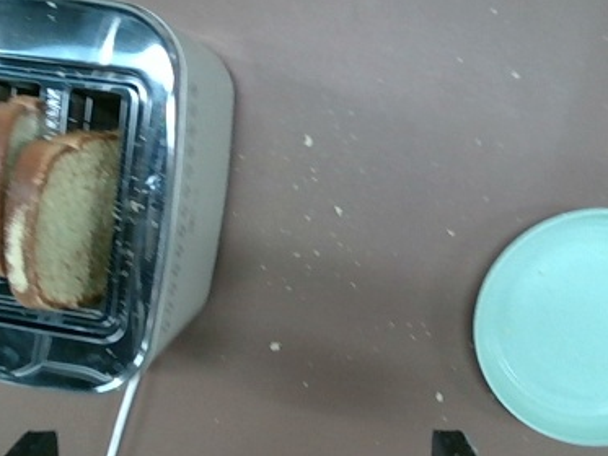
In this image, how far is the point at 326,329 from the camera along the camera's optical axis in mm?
563

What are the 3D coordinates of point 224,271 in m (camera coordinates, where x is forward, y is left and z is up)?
(0.564, 0.071, -0.038)

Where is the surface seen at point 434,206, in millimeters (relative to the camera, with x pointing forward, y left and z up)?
(542, -111, 19)

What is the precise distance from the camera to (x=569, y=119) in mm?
524

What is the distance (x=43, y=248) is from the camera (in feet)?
1.15

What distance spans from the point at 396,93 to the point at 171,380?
32.6 cm

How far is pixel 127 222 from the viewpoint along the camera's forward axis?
0.38 m

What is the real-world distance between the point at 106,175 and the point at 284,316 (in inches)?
9.00

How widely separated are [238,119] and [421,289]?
0.22 meters

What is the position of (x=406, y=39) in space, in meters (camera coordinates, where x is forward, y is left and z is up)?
(0.526, -0.086, 0.158)

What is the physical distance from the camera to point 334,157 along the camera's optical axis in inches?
21.39

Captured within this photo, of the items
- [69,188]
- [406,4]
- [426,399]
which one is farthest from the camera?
[426,399]

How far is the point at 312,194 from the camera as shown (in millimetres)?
549

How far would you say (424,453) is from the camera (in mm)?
571

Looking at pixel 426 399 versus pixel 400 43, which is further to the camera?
pixel 426 399

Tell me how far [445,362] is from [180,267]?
263 millimetres

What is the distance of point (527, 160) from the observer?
1.744 ft

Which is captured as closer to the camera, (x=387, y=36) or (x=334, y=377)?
(x=387, y=36)

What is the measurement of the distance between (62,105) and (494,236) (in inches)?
14.16

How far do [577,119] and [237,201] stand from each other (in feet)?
0.97

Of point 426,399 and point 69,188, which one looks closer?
point 69,188

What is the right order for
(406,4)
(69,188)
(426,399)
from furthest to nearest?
(426,399)
(406,4)
(69,188)

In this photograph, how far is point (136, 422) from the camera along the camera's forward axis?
59.0 cm
